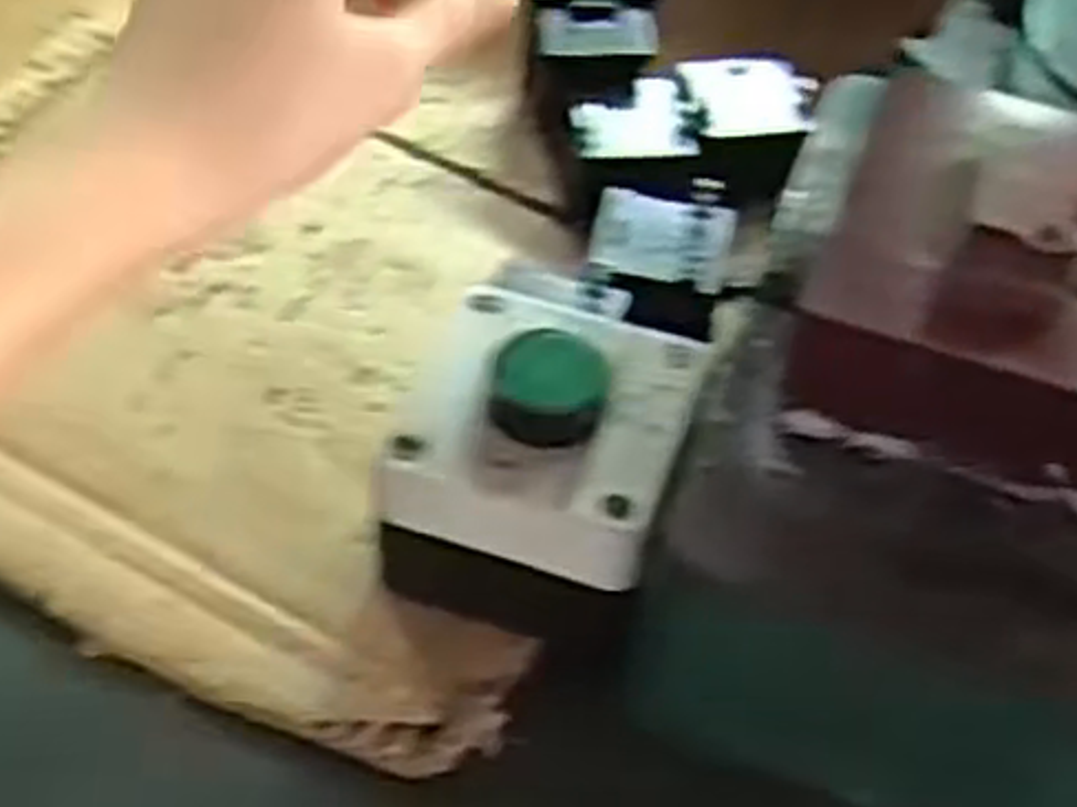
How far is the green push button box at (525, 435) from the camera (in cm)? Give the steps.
Endpoints: (585, 281), (466, 616)
True size ≈ 8.9 cm
Size in pixels = √((585 - 466)² + (616 - 281)²) = 356 px
Focal length ≈ 1520 px
Depth = focal length · true size / size in pixels = 1520 · 8.9 / 356 = 38.0 cm
